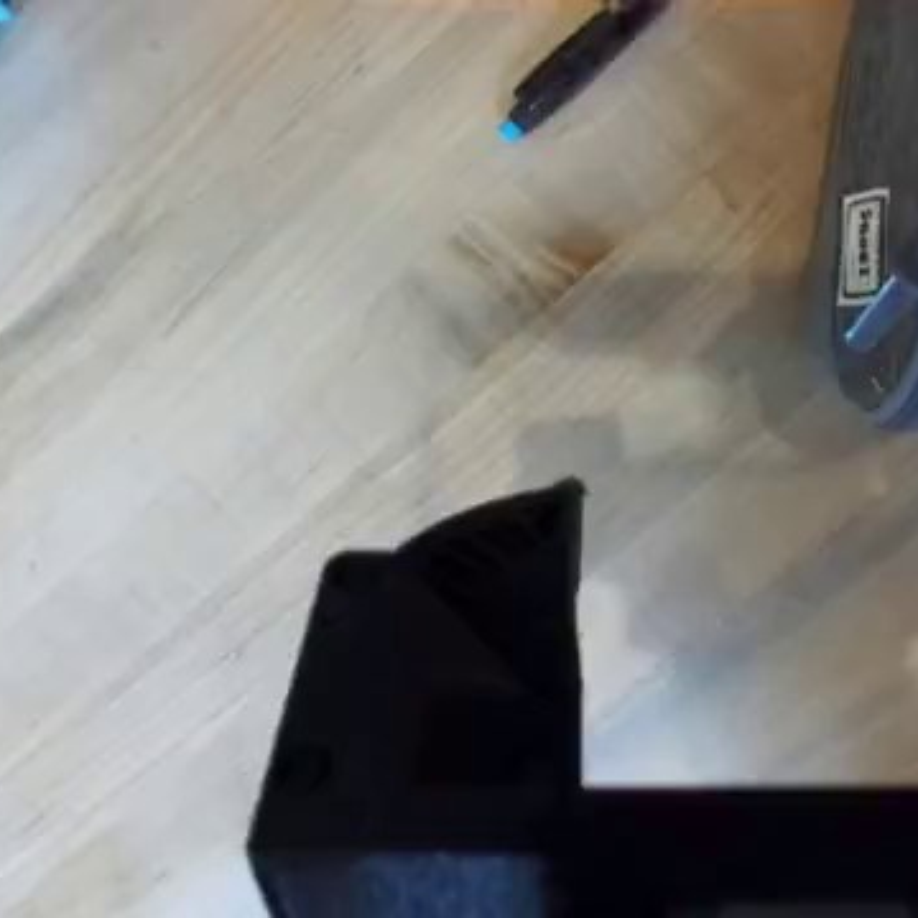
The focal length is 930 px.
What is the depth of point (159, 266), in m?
0.374
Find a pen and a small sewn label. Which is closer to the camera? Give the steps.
Pen: pixel (597, 42), depth ≈ 34.7 cm
Small sewn label: pixel (863, 279), depth ≈ 30.4 cm
Depths: 30.4 < 34.7
Closer to the camera: small sewn label
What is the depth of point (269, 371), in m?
0.374
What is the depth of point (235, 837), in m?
0.388
